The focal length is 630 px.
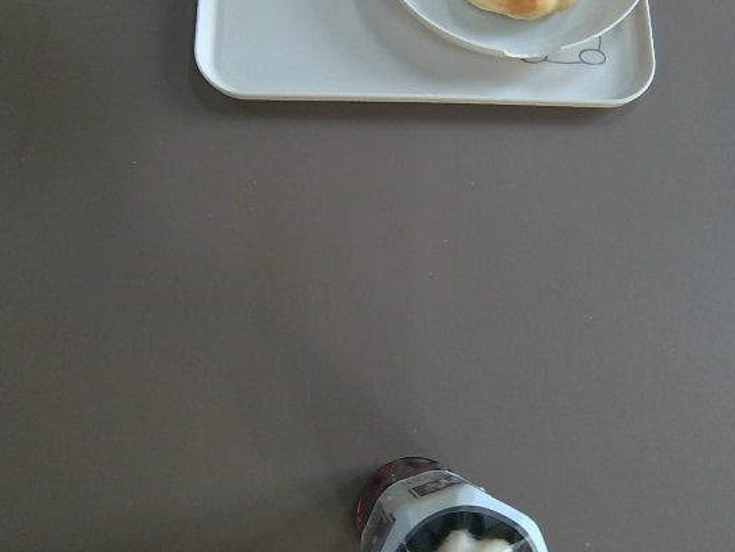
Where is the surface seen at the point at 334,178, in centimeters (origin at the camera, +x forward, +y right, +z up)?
(39.9, -2.1, 6.1)

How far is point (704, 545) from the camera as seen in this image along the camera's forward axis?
35.5cm

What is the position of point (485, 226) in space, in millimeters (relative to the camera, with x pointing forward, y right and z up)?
(393, 74, 31)

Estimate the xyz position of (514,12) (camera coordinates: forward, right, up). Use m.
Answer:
(0.408, 0.096, 0.172)

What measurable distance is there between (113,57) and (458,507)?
0.36 meters

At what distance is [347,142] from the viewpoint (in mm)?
404

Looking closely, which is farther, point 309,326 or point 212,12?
point 212,12

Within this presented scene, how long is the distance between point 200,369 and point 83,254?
100 millimetres

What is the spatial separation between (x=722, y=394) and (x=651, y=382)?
0.142ft

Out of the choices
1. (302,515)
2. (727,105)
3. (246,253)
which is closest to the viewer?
(302,515)

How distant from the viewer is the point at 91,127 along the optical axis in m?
0.40

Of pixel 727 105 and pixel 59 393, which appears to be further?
pixel 727 105

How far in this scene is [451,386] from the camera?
37.2 centimetres

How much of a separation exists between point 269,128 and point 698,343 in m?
0.30

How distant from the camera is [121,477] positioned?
0.36m

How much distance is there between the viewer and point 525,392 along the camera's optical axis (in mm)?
372

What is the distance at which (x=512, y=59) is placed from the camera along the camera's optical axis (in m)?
0.41

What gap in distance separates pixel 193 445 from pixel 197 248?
11.5 centimetres

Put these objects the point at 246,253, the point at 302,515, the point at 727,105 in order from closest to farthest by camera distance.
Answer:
the point at 302,515
the point at 246,253
the point at 727,105

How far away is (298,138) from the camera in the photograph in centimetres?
40.4

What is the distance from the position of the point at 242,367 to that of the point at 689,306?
0.897 ft

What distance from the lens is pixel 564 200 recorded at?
1.305ft

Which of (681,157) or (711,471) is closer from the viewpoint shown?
(711,471)
